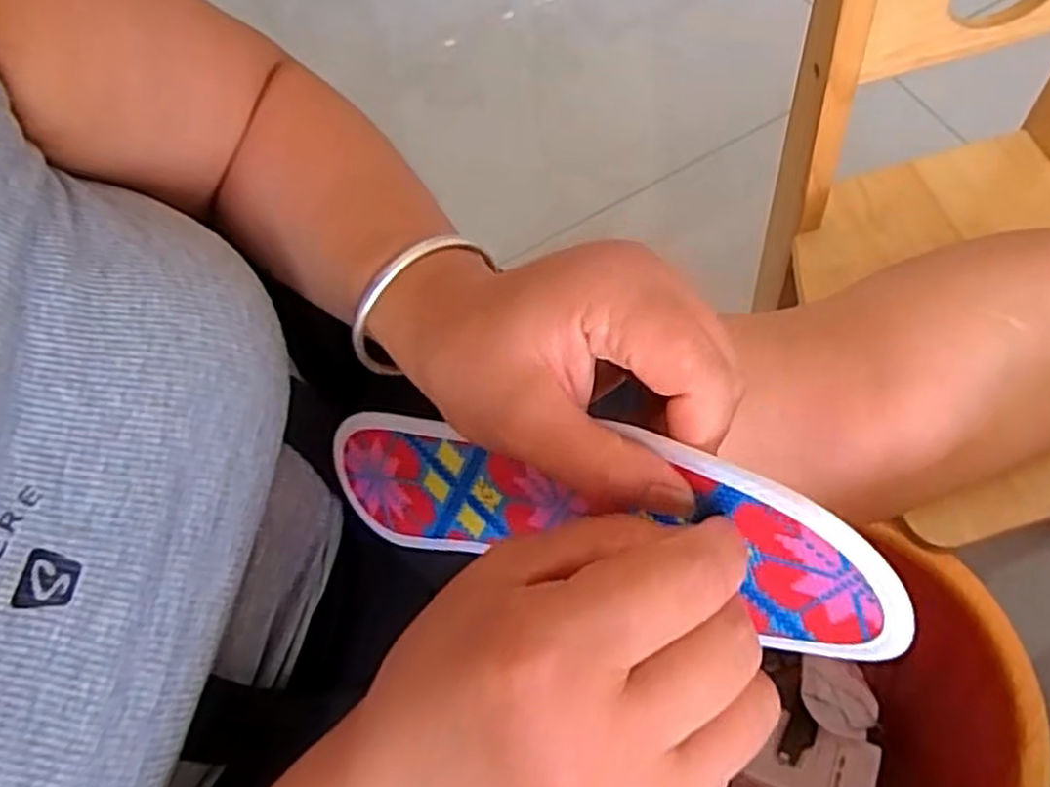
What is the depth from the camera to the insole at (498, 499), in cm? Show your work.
Edge pixels: (333, 442), (914, 607)
True span across the line of sight ~ 21.9 cm
Apparent span = sqrt((914 - 333)**2 + (607 - 442)**2) = 604 px
Focal length ~ 780 px
Distance = focal length * true span / apparent span = 780 * 21.9 / 604 = 28.3 cm
